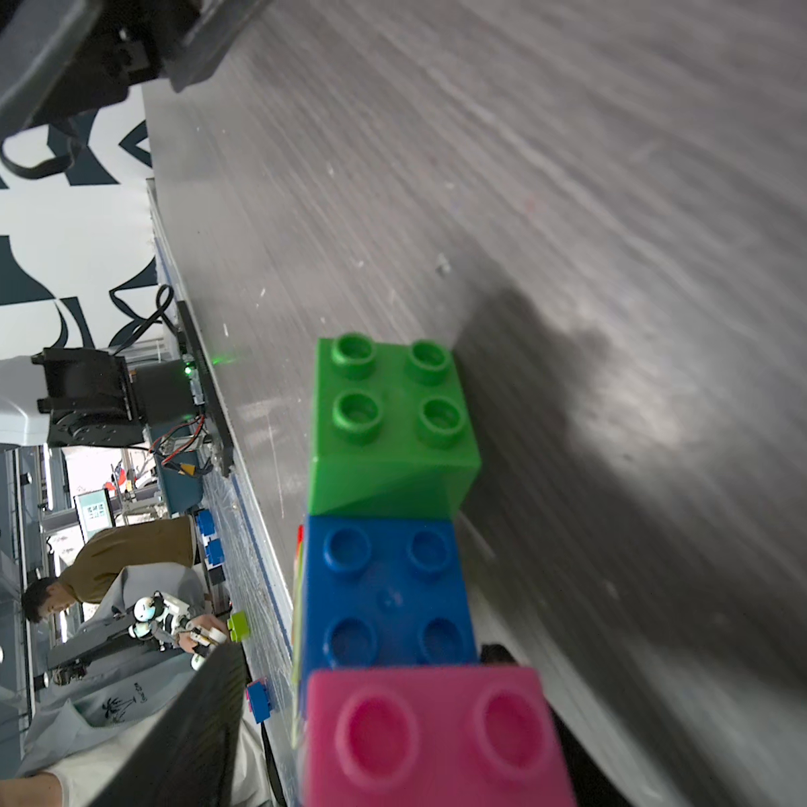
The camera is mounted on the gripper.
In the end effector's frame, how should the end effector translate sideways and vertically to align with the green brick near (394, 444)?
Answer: Right 0.3 cm and up 4.4 cm.
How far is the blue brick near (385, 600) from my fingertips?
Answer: ~2.2 cm.
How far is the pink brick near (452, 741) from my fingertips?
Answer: ~4.3 cm.
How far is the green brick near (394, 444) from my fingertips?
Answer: ~4.5 cm.
